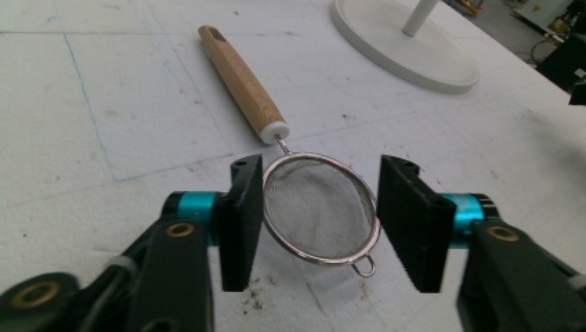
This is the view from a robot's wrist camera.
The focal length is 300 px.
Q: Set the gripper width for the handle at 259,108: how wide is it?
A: 2.0 centimeters.
